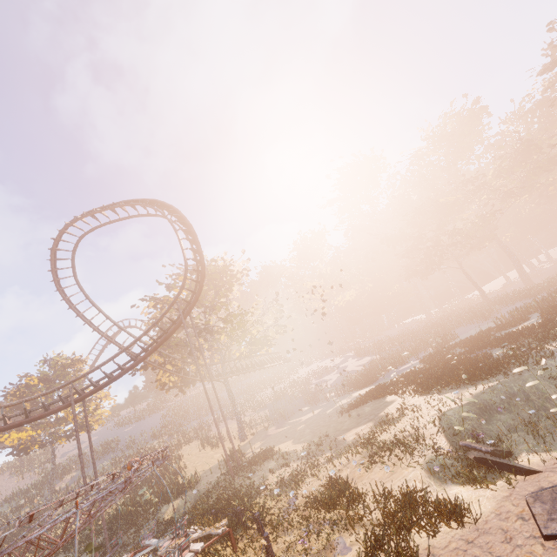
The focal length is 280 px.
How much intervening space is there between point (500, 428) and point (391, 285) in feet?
179

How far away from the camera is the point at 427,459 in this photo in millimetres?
9133

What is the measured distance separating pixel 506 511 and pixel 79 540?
24.5 metres

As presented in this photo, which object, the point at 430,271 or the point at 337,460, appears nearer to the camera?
the point at 337,460

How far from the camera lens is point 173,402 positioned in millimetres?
67750

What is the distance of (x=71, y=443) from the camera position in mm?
54969

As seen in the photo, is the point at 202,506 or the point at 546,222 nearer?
the point at 202,506

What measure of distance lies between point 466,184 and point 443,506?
174 feet

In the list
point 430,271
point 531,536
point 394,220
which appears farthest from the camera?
point 394,220

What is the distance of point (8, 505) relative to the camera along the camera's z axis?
109 ft

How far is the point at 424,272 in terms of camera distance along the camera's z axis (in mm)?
51406

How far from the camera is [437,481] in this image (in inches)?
333

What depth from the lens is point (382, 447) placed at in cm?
1123

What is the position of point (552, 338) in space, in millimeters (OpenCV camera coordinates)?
(13237, 2883, 13469)

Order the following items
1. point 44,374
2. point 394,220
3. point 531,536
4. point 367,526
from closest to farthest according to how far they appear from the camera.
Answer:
1. point 531,536
2. point 367,526
3. point 44,374
4. point 394,220

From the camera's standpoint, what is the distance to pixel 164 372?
1047 inches

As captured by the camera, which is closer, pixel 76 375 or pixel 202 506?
pixel 202 506

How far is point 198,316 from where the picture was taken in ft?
103

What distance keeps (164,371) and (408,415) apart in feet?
71.5

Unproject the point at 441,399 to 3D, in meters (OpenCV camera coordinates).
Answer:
(7.61, 5.62, 12.99)

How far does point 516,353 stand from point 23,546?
38130 mm

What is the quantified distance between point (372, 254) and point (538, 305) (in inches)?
1431

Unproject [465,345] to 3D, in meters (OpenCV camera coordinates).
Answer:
(16.51, 5.89, 24.62)
